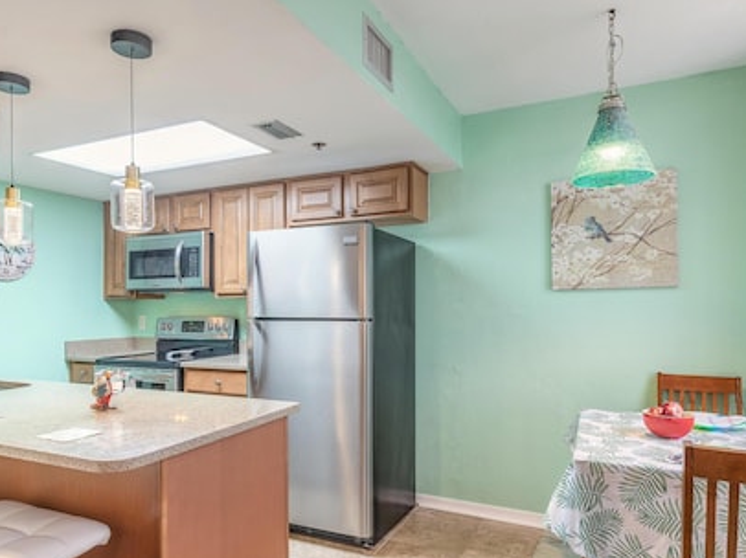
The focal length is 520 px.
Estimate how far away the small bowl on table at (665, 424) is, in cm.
189.2
